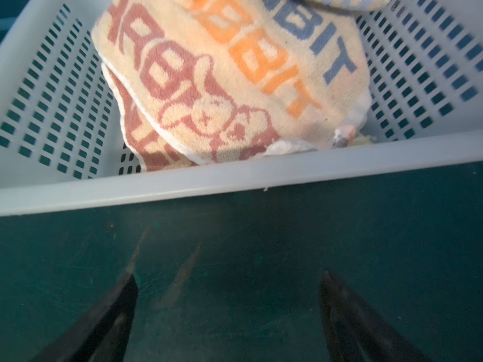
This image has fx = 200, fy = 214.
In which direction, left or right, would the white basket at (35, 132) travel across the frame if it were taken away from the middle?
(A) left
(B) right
(A)
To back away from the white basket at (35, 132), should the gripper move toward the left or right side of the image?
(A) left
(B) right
(B)
